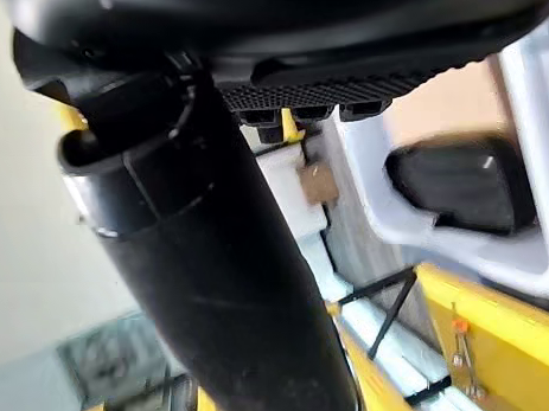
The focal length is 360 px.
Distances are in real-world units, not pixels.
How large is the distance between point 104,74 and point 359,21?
0.131ft

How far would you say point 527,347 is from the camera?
0.823 metres

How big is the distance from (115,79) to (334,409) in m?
0.081

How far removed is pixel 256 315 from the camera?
6.9 centimetres

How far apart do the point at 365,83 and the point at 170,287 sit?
0.054 metres

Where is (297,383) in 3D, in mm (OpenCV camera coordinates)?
(5, 37, 76)

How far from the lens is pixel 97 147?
0.061 metres

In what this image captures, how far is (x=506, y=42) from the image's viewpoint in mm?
57

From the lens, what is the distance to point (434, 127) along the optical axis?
20.56 inches

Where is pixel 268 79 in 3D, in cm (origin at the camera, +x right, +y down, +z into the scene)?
(-0.1, -2.2, 6.3)

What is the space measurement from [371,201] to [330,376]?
0.637 meters

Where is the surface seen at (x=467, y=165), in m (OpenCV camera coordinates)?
(0.253, -0.053, 0.471)

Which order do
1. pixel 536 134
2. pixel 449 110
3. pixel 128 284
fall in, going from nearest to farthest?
pixel 128 284
pixel 536 134
pixel 449 110

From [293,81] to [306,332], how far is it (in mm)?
50

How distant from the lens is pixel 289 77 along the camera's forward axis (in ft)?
0.209

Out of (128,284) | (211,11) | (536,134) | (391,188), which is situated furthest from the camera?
(391,188)

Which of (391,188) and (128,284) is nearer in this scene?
(128,284)

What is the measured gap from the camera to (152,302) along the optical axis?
0.220 feet

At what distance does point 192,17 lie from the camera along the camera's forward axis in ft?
0.157

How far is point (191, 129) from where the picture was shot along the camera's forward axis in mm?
58

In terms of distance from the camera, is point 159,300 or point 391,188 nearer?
point 159,300

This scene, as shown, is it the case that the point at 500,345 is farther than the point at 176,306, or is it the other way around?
the point at 500,345
